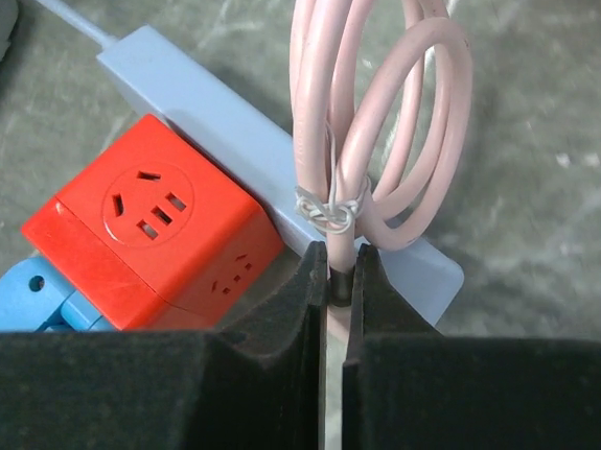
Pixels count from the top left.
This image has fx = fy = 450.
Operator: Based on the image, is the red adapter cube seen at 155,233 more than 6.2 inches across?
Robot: no
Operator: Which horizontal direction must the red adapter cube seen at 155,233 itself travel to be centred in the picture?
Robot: right
